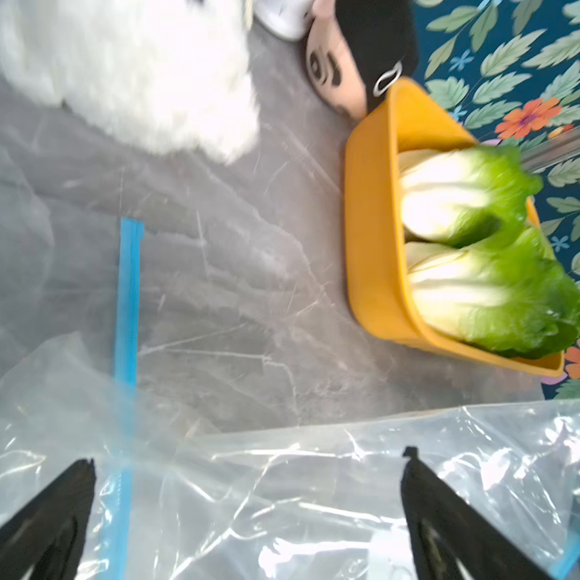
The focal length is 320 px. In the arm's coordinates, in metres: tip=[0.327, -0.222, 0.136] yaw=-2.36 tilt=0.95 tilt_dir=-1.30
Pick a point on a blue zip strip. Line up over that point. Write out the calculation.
Blue zip strip: at (132, 228)
Going straight down, the gripper lands at: (141, 442)
Gap right in the image ≈ -0.020 m
Gap up in the image ≈ 0.120 m
Image right, in the arm's axes = (cos(yaw), sin(yaw)) = (cos(-2.36), sin(-2.36)) = (-0.710, -0.704)
Image up, in the arm's axes = (-sin(yaw), cos(yaw)) = (0.704, -0.710)
Move = gap right × image right + gap up × image up = -0.020 × (-0.710, -0.704) + 0.120 × (0.704, -0.710) = (0.099, -0.071) m
New position = tip + move = (0.327, -0.222) + (0.099, -0.071) = (0.426, -0.293) m
Distance to move = √(0.099² + (-0.071)²) = 0.122 m
Lined up to begin with (within 0.02 m)? 0.122 ≥ 0.02, so no
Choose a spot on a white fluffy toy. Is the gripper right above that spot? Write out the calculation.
White fluffy toy: at (145, 65)
Going straight down, the gripper lands at: (141, 442)
Gap right in the image ≈ -0.036 m
Gap up in the image ≈ 0.171 m
Image right, in the arm's axes = (cos(yaw), sin(yaw)) = (cos(-2.36), sin(-2.36)) = (-0.710, -0.704)
Image up, in the arm's axes = (-sin(yaw), cos(yaw)) = (0.704, -0.710)
Move = gap right × image right + gap up × image up = -0.036 × (-0.710, -0.704) + 0.171 × (0.704, -0.710) = (0.146, -0.096) m
New position = tip + move = (0.327, -0.222) + (0.146, -0.096) = (0.473, -0.318) m
Distance to move = √(0.146² + (-0.096)²) = 0.175 m
Lined up (within 0.02 m)? 0.175 ≥ 0.02, so no
